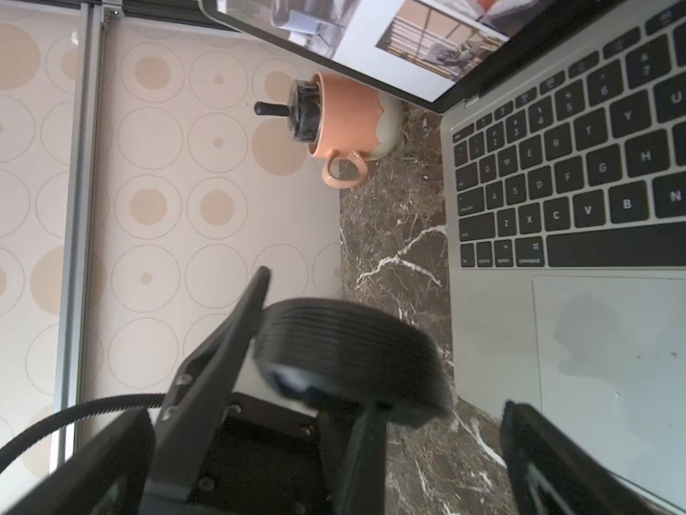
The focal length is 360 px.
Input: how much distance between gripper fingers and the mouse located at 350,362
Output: 1.7 cm
